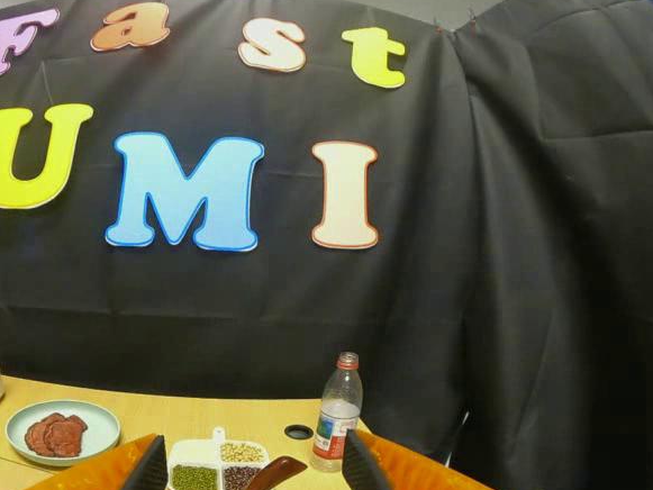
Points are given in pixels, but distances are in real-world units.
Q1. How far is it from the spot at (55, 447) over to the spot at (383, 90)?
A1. 120.8 cm.

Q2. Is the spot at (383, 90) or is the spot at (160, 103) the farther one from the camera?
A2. The spot at (383, 90).

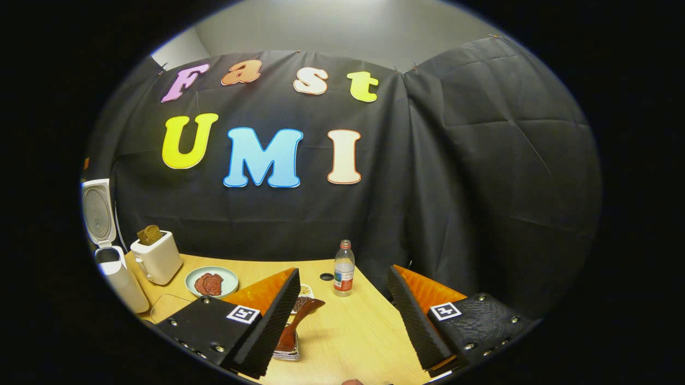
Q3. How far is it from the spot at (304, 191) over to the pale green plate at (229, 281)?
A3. 54.4 cm.

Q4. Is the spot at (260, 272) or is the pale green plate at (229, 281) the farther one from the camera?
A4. The spot at (260, 272).

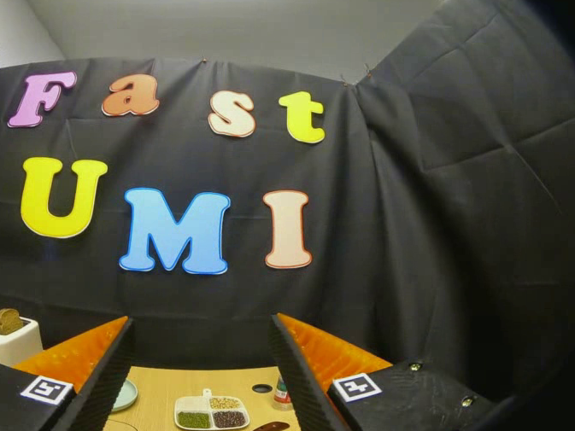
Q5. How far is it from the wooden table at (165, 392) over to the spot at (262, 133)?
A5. 105.1 cm.

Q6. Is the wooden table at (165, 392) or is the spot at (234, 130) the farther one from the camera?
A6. The spot at (234, 130).

